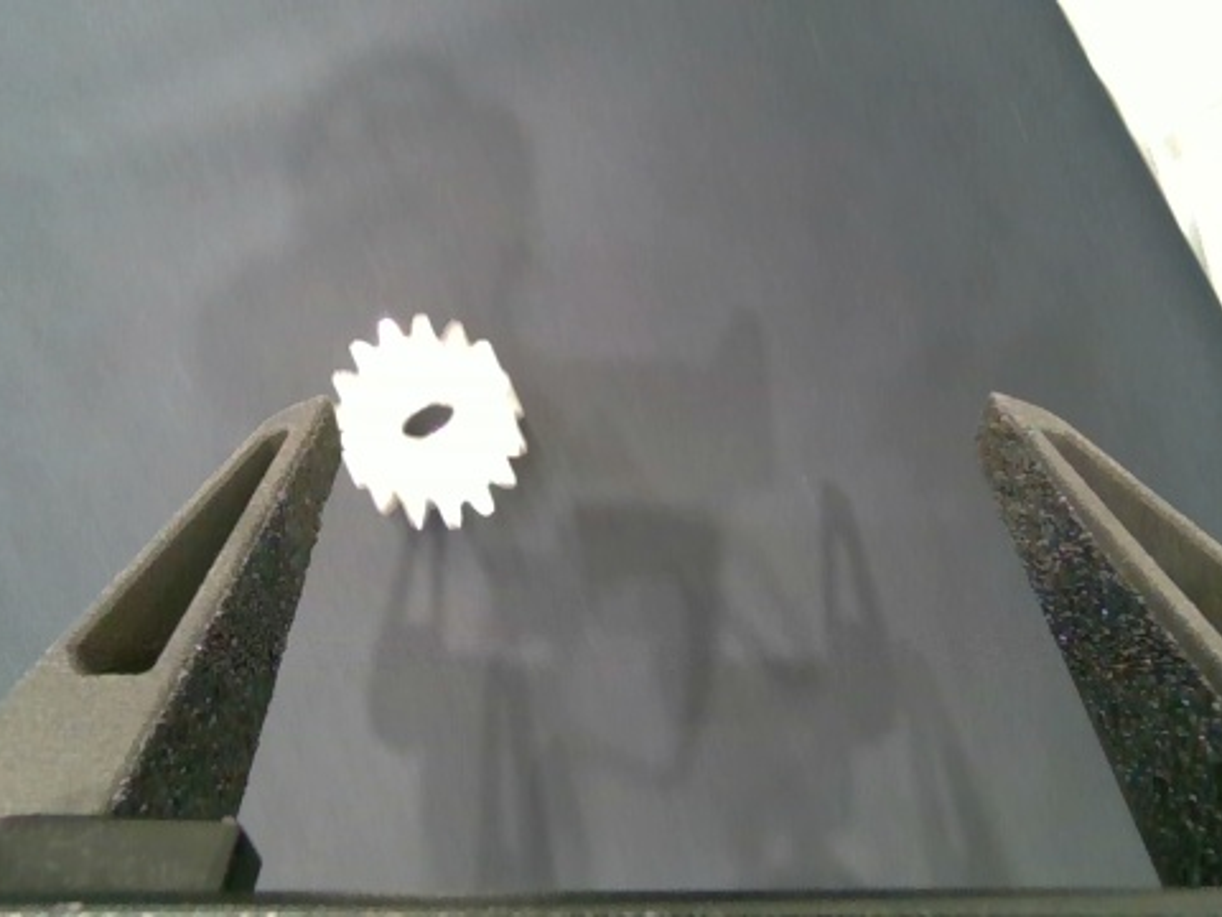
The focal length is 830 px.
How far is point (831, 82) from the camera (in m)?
0.230
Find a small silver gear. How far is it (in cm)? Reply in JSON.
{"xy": [431, 411], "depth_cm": 19.5}
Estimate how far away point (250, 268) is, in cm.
21.5
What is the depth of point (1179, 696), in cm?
8.0
